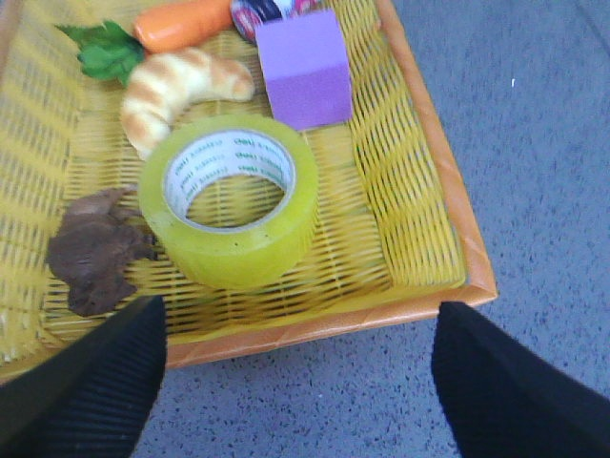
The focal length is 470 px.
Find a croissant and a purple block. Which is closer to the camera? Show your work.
Croissant: at (176, 85), depth ≈ 35.3 cm
Purple block: at (305, 70), depth ≈ 32.0 cm
Depths: 32.0 < 35.3
Closer to the camera: purple block
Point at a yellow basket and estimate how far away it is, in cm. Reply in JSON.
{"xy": [419, 191], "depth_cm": 29.1}
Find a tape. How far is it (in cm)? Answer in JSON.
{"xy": [231, 197], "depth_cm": 33.5}
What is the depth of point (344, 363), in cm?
28.4
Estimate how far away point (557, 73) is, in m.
0.42
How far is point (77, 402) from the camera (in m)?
0.07
